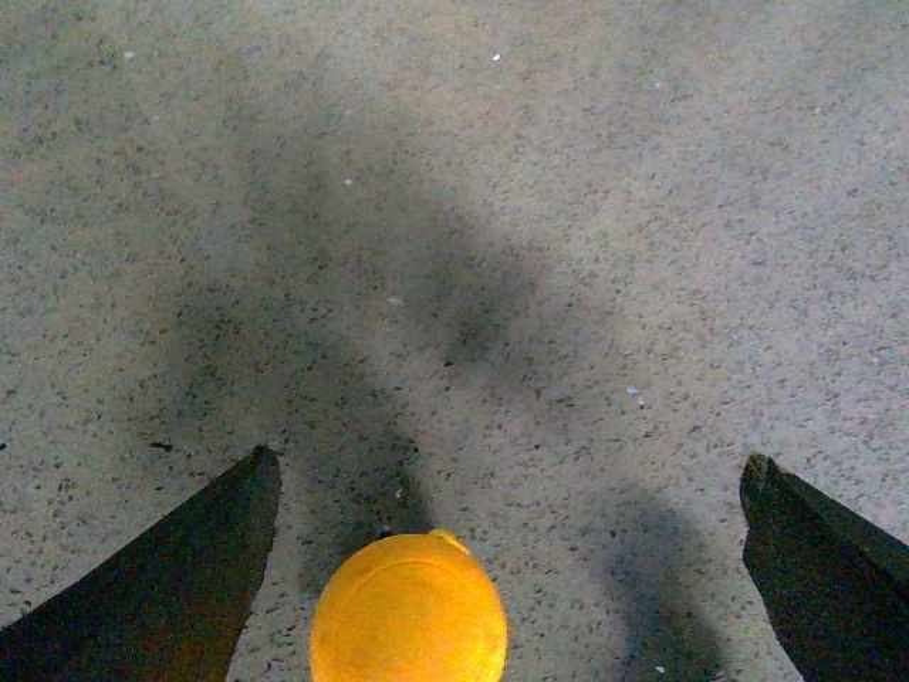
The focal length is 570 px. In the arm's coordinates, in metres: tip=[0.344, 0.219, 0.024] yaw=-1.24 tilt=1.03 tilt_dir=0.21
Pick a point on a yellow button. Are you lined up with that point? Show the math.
Yellow button: pixel (409, 608)
Going straight down, the gripper lands at: (417, 546)
Error right in the image ≈ -0.014 m
Error up in the image ≈ -0.023 m
Image right, in the arm's axes = (cos(yaw), sin(yaw)) = (cos(-1.24), sin(-1.24)) = (0.325, -0.946)
Image up, in the arm's axes = (-sin(yaw), cos(yaw)) = (0.946, 0.325)
Move = error right × image right + error up × image up = -0.014 × (0.325, -0.946) + (-0.023) × (0.946, 0.325) = (-0.026, 0.006) m
Target = tip + move = (0.344, 0.219) + (-0.026, 0.006) = (0.318, 0.225) m
Length of the move = √((-0.026)² + 0.006²) = 0.027 m
Lined up (within 0.02 m)? 0.027 ≥ 0.02, so no
